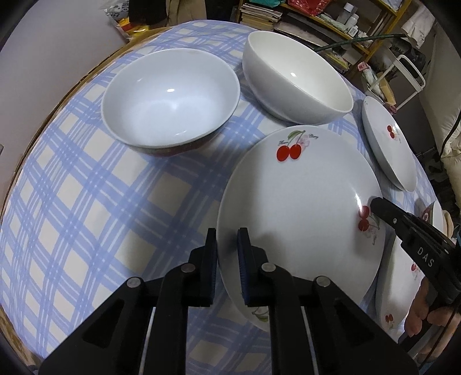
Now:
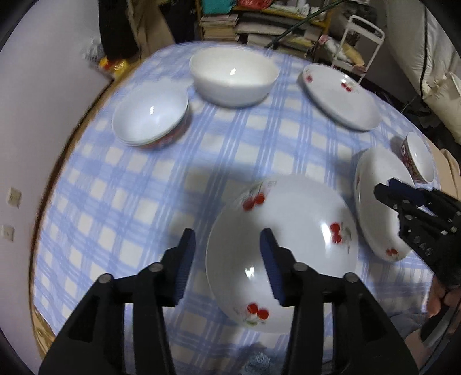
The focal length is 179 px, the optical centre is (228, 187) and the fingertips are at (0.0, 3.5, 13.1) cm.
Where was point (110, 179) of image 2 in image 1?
[87, 183]
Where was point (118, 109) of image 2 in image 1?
[119, 76]
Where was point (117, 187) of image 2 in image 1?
[95, 200]
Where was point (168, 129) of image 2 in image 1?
[197, 136]
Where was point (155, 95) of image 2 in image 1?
[184, 69]
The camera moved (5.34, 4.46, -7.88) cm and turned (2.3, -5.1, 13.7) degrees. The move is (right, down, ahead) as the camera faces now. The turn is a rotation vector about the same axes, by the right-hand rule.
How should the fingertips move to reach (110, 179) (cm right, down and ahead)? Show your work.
Match in image 1: (87, 183)
Lens distortion: too large to triangulate
Depth ≈ 22.6 cm
Right of the camera ≈ -17.6 cm
Down from the camera ≈ -1.3 cm
From the fingertips = (right, down, depth) - fingertips = (-17.6, -1.3, 22.6) - (0.0, 3.5, 13.1) = (-17.6, -4.8, 9.5) cm
Between the fingers? no
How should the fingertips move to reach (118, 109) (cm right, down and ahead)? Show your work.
Match in image 1: (119, 76)
Lens distortion: too large to triangulate
Depth ≈ 20.3 cm
Right of the camera ≈ -15.8 cm
Down from the camera ≈ -11.3 cm
From the fingertips = (right, down, depth) - fingertips = (-15.8, -11.3, 20.3) - (0.0, 3.5, 13.1) = (-15.8, -14.8, 7.2) cm
Between the fingers? no
